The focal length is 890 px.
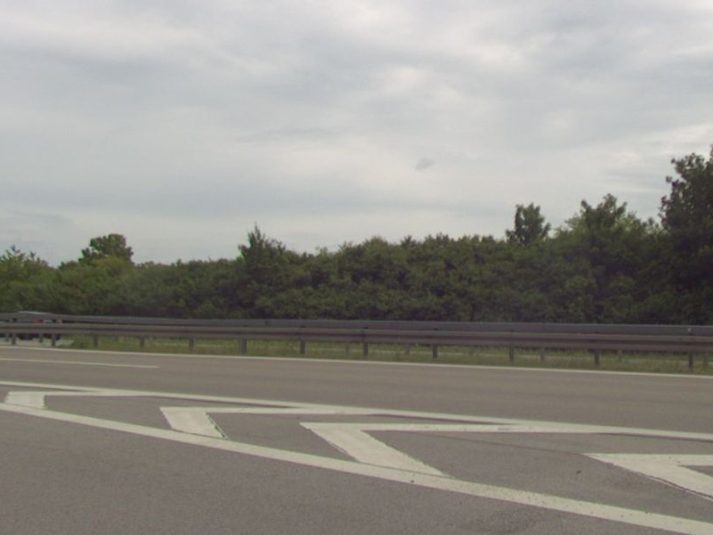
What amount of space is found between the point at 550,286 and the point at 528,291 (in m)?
1.26

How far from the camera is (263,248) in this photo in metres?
50.2

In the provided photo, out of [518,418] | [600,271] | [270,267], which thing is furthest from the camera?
[270,267]

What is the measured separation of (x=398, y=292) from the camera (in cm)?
4526

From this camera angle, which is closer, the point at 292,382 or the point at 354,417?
the point at 354,417

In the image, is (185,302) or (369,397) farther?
(185,302)

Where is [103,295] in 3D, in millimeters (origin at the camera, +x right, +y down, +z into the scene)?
(-15623, 1670, 56244)

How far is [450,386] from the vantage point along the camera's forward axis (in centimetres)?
1470

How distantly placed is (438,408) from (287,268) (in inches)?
1551

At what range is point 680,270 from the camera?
36881 mm

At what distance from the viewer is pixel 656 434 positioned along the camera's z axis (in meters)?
9.04

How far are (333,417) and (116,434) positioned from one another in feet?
8.51

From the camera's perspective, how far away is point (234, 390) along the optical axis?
47.4 feet

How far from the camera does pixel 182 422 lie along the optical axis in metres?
10.6

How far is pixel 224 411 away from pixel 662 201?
3070 centimetres

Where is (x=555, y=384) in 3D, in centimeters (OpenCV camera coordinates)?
(349, 197, 1526)

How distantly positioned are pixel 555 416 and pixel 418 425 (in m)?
1.68

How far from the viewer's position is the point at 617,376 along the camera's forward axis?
16994mm

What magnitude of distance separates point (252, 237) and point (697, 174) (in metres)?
24.3

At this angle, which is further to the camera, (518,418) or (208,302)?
(208,302)

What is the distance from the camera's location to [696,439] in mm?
8696

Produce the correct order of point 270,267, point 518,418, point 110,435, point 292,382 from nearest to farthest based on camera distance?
point 110,435 < point 518,418 < point 292,382 < point 270,267

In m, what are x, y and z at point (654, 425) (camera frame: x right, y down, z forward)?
(3.28, 1.68, 9.53)
